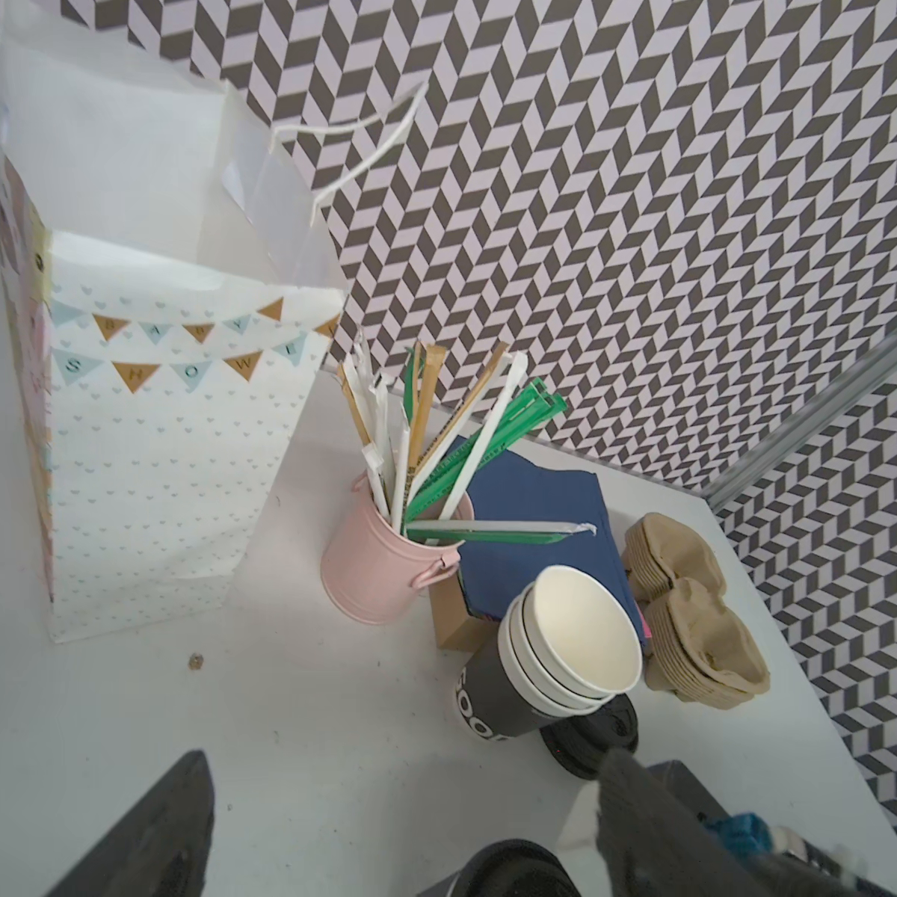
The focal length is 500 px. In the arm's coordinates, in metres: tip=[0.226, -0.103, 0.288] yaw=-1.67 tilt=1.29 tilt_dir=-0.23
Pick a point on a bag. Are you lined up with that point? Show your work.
Bag: at (173, 282)
Going straight down, the gripper lands: below the image
Error right in the image ≈ -0.079 m
Error up in the image ≈ 0.143 m
Image right, in the arm's axes = (cos(yaw), sin(yaw)) = (cos(-1.67), sin(-1.67)) = (-0.099, -0.995)
Image up, in the arm's axes = (-sin(yaw), cos(yaw)) = (0.995, -0.099)
Move = error right × image right + error up × image up = -0.079 × (-0.099, -0.995) + 0.143 × (0.995, -0.099) = (0.150, 0.064) m
Target = tip + move = (0.226, -0.103) + (0.150, 0.064) = (0.376, -0.039) m
Length of the move = √(0.150² + 0.064²) = 0.163 m
Lined up (within 0.02 m)? 0.163 ≥ 0.02, so no
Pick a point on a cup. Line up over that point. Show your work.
Cup: at (377, 568)
Going straight down, the gripper lands: below the image
Error right in the image ≈ 0.088 m
Error up in the image ≈ 0.201 m
Image right, in the arm's axes = (cos(yaw), sin(yaw)) = (cos(-1.67), sin(-1.67)) = (-0.099, -0.995)
Image up, in the arm's axes = (-sin(yaw), cos(yaw)) = (0.995, -0.099)
Move = error right × image right + error up × image up = 0.088 × (-0.099, -0.995) + 0.201 × (0.995, -0.099) = (0.191, -0.107) m
Target = tip + move = (0.226, -0.103) + (0.191, -0.107) = (0.417, -0.210) m
Length of the move = √(0.191² + (-0.107)²) = 0.219 m
Lined up before moving (within 0.02 m)? 0.219 ≥ 0.02, so no
